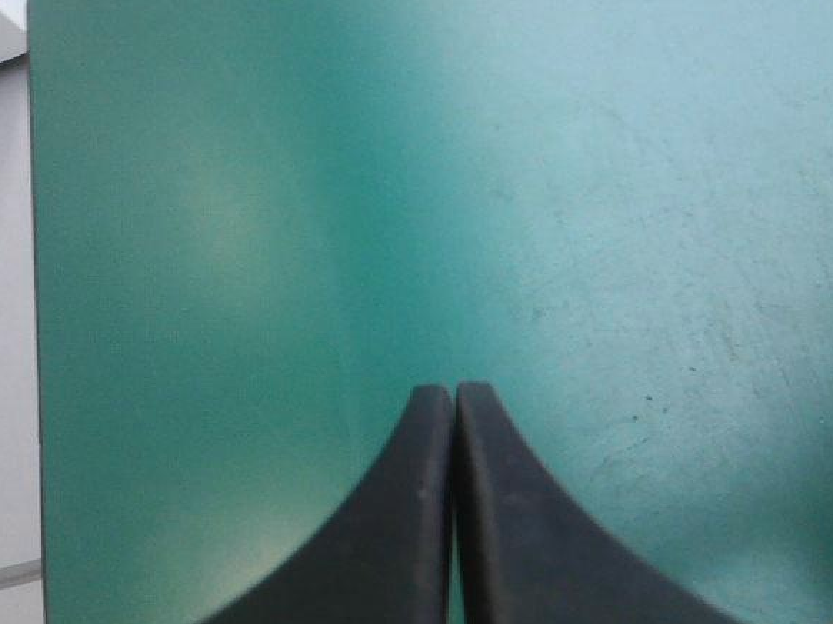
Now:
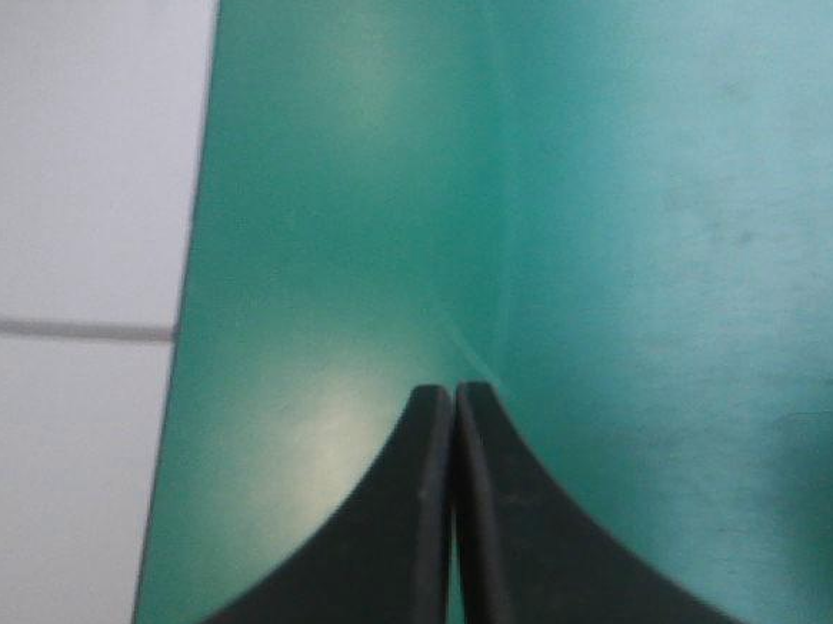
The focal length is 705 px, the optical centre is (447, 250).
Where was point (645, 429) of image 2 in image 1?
hidden
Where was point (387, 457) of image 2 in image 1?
on the gripper
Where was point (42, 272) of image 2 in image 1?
out of view
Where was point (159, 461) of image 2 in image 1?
out of view
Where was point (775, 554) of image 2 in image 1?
hidden
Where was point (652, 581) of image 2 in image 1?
on the gripper
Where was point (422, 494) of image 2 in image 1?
on the gripper
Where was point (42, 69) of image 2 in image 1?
out of view
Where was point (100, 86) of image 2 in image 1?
out of view
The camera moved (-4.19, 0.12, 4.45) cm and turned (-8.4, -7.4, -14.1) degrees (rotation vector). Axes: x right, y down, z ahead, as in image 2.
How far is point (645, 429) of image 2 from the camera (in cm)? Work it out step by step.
Match in image 1: hidden, so can't triangulate
Depth ≈ 30.9 cm
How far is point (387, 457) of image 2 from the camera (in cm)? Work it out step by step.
Match in image 1: it moves with the camera, so can't triangulate
Depth ≈ 9.1 cm
